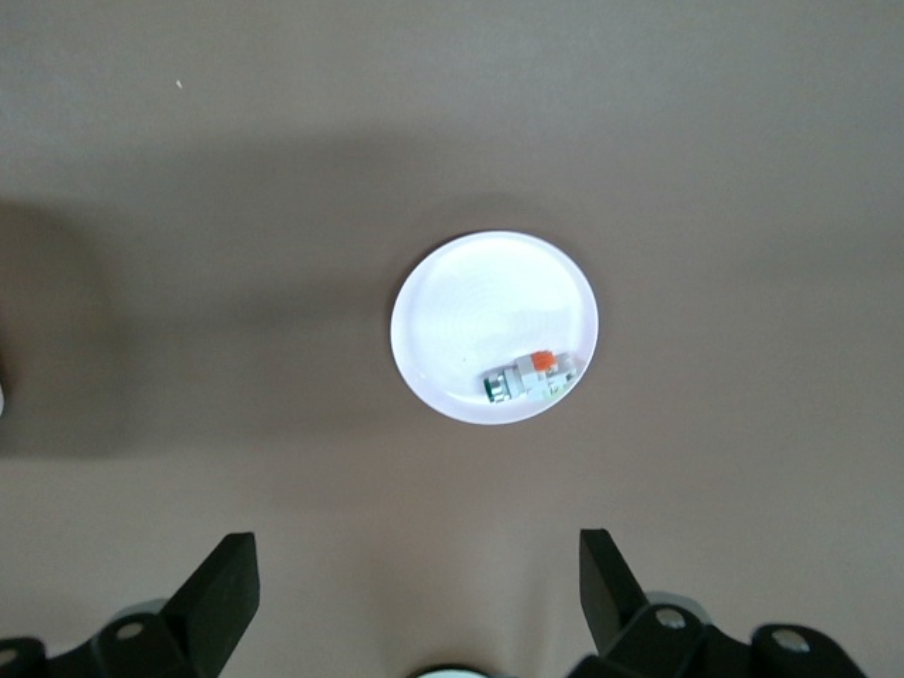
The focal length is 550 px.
Q: The pink plate at (475, 304) narrower than 10cm?
A: No
Q: what move in the camera's directions, left/right, up/down and forward/back, gets the pink plate at (475, 304) to where the white-and-green component at (527, 379) is?
A: Right 4.6cm, then down 6.7cm, then back 0.2cm
